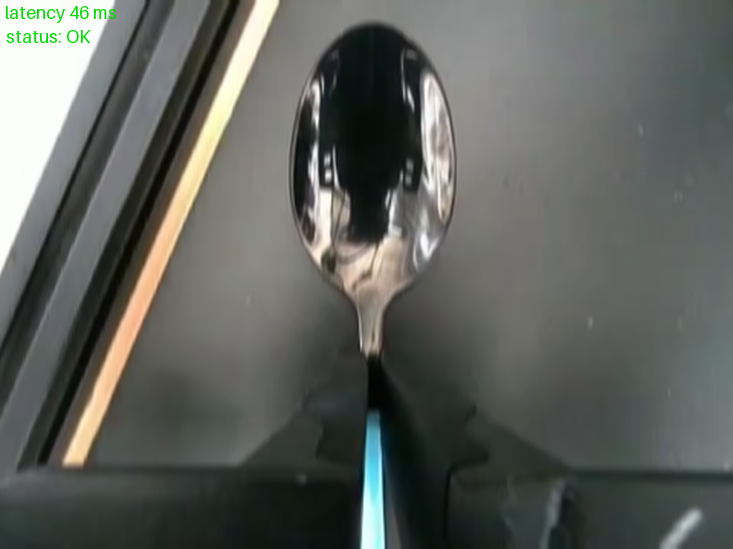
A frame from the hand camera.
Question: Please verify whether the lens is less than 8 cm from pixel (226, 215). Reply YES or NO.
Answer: NO.

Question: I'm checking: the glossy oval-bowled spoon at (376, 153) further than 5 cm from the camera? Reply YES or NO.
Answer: YES.

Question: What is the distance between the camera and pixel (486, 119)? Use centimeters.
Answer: It's roughly 10.7 cm from the lens.

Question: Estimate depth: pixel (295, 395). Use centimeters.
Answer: Maybe 10.4 cm.

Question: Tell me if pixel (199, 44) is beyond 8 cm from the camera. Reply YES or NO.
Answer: YES.

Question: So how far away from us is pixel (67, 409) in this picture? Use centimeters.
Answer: About 10.2 cm from the camera.

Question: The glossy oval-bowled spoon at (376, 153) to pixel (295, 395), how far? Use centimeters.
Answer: About 5.3 cm apart.

